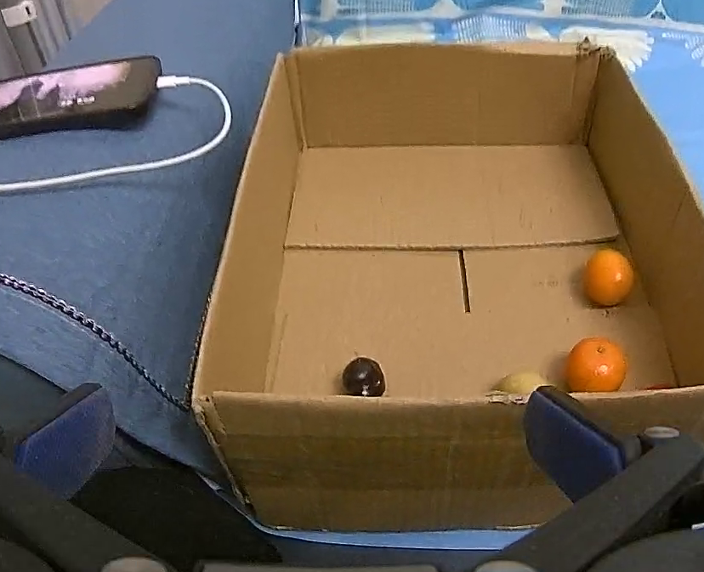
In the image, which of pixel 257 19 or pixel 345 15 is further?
pixel 345 15

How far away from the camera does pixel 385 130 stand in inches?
21.95

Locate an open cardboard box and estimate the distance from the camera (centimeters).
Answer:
(248, 215), 38.8 centimeters

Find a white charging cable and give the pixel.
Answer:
[135,169]

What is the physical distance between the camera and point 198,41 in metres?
0.507

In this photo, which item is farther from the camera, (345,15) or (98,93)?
(345,15)

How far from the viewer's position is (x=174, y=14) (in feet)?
1.759

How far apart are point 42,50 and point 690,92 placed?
90.2 centimetres

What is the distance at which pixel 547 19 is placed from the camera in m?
0.757

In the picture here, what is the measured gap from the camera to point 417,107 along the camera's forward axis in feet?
1.767

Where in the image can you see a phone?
[56,98]

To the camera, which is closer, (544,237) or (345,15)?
(544,237)

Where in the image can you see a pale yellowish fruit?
(520, 383)

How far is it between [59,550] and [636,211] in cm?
46.6

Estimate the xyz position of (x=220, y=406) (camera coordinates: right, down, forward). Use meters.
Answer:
(-0.059, 0.055, 0.279)

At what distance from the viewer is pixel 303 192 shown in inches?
20.87

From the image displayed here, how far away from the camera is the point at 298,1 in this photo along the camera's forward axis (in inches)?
28.89

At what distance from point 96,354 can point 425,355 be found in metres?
0.211

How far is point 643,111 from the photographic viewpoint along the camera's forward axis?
42.0 cm

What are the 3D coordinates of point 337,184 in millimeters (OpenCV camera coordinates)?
(-13, -86, 536)

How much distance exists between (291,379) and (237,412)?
12.6 cm

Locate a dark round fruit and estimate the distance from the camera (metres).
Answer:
[364, 376], 0.380 metres
